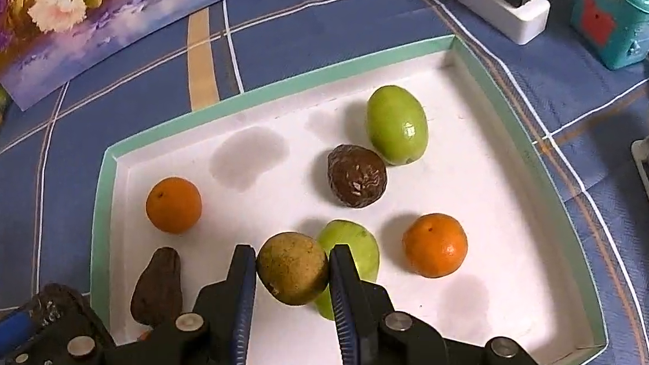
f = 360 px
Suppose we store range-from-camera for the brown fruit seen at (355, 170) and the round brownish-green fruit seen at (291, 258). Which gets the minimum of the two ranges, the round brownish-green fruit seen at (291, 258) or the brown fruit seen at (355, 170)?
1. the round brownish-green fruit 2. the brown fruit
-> 1
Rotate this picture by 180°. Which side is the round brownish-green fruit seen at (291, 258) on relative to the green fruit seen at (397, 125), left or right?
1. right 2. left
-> 1
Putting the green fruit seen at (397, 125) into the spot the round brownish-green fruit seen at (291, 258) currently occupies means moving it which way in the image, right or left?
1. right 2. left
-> 2
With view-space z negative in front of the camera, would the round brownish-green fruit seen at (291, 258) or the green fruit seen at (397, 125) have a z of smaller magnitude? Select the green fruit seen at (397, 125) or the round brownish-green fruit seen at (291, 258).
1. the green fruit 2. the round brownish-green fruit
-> 2
